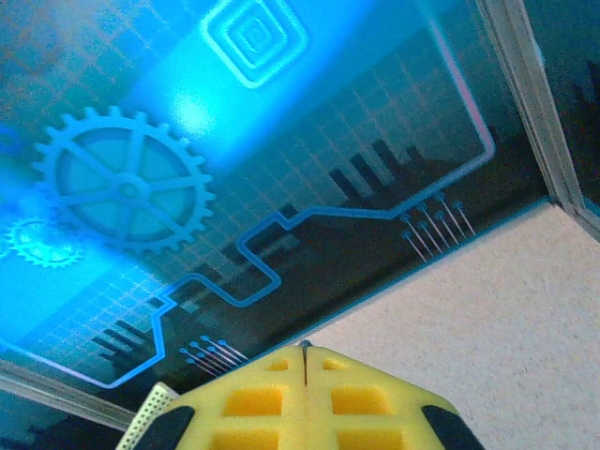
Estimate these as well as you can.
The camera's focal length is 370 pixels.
how far away is the spot at pixel x=256, y=208 from the camera in this shot
In mm, please.
Around 663 mm.

how far away is the spot at pixel x=132, y=333 from the camera in this shot
In mm, please.
Around 837 mm.

how far away is the spot at pixel x=267, y=38 from the camera in this shot
In mm, please.
Around 497 mm.

how far away is the spot at pixel x=92, y=131 from the camera in this shot
In mm, please.
Around 554 mm.

